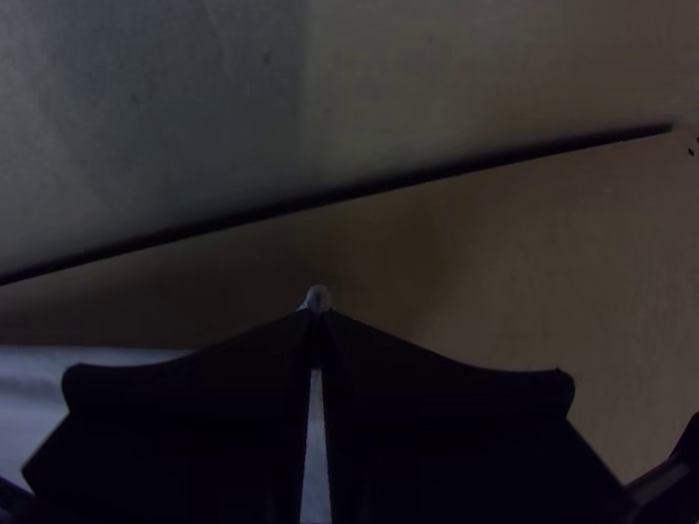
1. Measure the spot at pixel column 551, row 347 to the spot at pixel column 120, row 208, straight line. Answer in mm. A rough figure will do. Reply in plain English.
That's roughly 237 mm.
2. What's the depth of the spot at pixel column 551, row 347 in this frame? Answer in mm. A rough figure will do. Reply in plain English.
Roughly 155 mm.
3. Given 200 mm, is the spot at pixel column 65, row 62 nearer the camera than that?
Yes.
